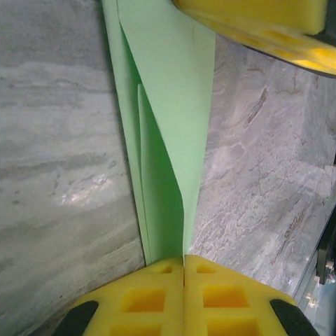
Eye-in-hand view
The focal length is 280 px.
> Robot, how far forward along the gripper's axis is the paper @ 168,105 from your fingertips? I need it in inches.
Estimated 0.4 inches.
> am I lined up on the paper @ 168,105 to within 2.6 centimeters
Nope
